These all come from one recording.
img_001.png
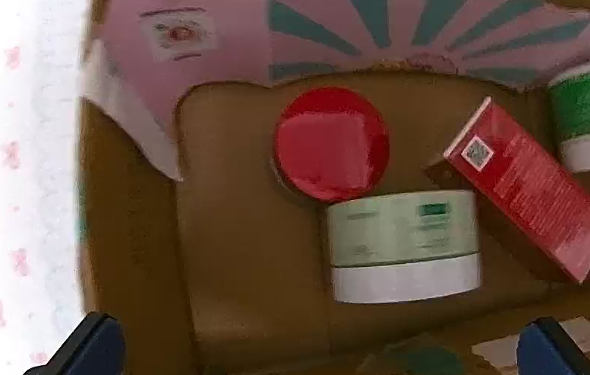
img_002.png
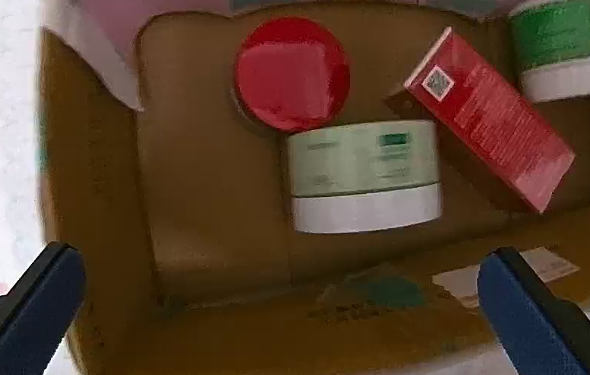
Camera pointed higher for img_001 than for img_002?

yes

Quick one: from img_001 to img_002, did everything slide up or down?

up

